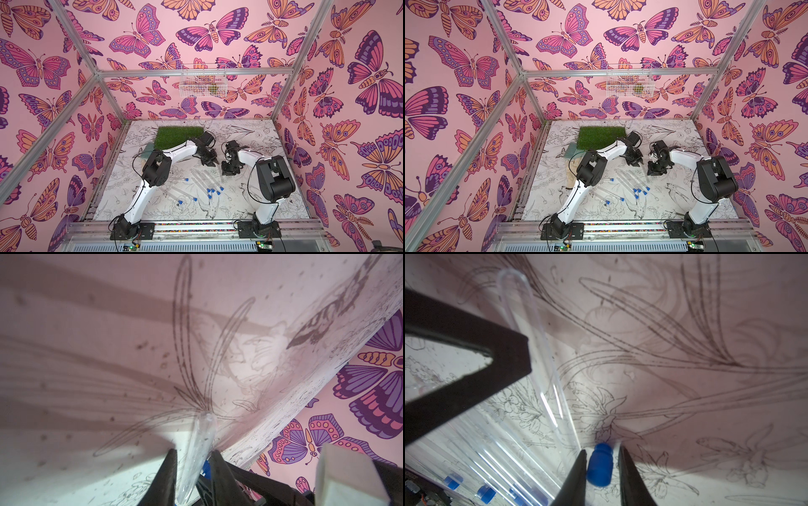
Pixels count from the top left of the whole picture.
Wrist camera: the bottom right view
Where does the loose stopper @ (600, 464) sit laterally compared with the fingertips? 0.2 centimeters left
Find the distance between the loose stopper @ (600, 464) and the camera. 8.0 centimeters
